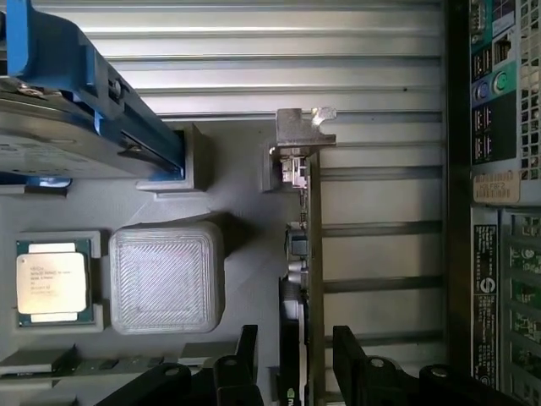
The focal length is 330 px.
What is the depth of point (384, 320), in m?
0.234
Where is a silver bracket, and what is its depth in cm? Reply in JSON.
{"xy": [300, 128], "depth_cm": 10.5}
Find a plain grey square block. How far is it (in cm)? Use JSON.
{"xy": [166, 275], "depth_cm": 8.3}
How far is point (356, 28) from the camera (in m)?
0.232
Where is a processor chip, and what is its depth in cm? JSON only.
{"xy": [51, 283], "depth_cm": 20.1}
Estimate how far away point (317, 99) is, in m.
0.231
